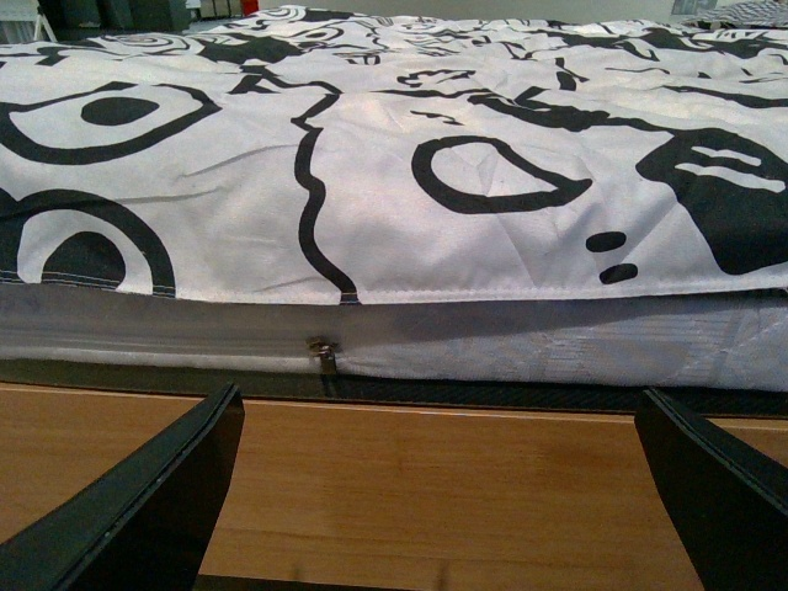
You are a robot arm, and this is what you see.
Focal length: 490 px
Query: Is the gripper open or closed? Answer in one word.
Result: Open
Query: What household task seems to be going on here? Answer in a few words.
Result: Making a bed
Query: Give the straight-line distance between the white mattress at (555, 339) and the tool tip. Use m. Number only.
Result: 0.14
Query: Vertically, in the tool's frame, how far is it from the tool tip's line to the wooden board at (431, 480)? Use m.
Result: down by 0.14
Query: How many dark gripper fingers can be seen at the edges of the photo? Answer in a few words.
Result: Two fingers
